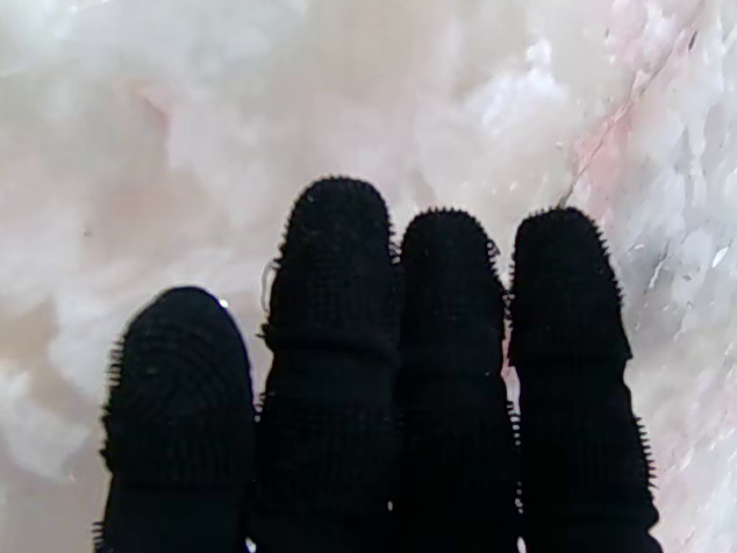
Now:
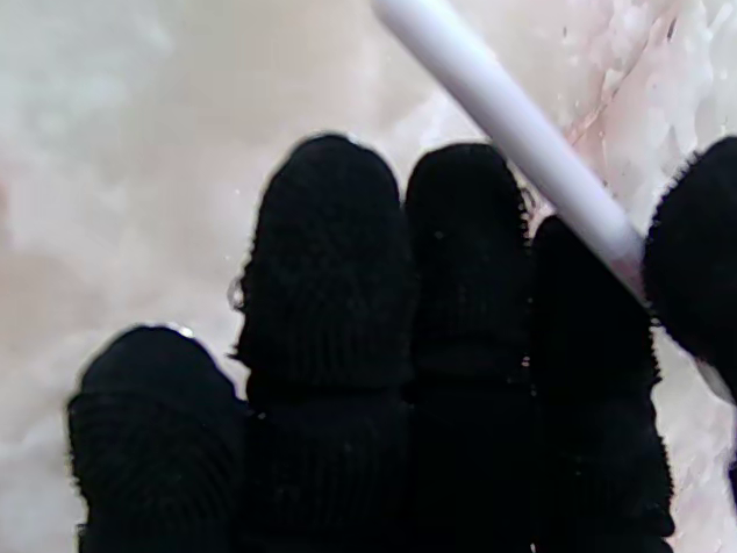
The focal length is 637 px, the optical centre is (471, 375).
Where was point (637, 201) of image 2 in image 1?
[651, 193]
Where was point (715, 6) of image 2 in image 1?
[730, 24]
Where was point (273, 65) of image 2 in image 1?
[380, 36]
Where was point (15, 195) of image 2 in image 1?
[175, 122]
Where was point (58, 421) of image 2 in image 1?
hidden
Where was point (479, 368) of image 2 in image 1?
moved
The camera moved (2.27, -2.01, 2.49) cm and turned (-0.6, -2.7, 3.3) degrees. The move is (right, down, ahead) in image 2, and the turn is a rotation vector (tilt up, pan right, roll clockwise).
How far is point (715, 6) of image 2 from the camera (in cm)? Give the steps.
Same point in image 1: (730, 24)
Lens distortion: small
Corrected for the turn = (730, 24) rotated by (0.6, 2.7, -3.3) degrees = (746, -8)
Parallax in x = 746 - 715 = 31 px
Pixels from centre = 746 - 471 = 275 px
Depth = (focal length * move right - pixels from centre * move ahead) / parallax = (637 * 2.27 - 275 * 2.49) / 31 = (1445.99 - 684.75) / 31 = 761.24 / 31 = 24.6 cm
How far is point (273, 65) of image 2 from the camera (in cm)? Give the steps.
Same point in image 1: (380, 36)
Lens distortion: small
Corrected for the turn = (380, 36) rotated by (0.6, 2.7, -3.3) degrees = (391, 35)
Parallax in x = 391 - 273 = 118 px
Pixels from centre = 391 - 471 = -80 px
Depth = (focal length * move right - pixels from centre * move ahead) / parallax = (637 * 2.27 - (-80) * 2.49) / 118 = (1445.99 - (-199.2)) / 118 = 1645.19 / 118 = 13.9 cm
